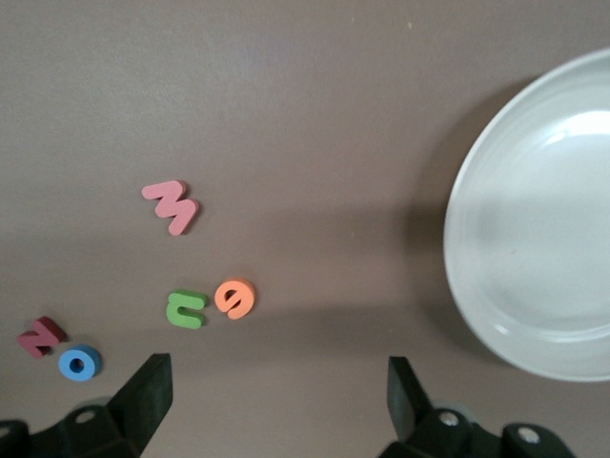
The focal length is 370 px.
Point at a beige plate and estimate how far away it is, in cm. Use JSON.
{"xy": [477, 190], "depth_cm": 22.4}
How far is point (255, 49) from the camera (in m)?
0.22
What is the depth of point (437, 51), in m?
0.22
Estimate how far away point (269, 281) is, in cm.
25.0
